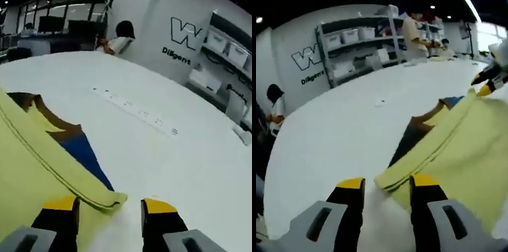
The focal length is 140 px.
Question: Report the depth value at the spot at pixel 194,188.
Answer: 0.194 metres

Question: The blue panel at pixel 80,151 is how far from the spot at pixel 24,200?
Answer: 0.097 metres

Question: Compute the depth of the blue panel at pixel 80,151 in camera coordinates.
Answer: 0.177 metres

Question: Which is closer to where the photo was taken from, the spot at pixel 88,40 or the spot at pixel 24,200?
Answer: the spot at pixel 24,200

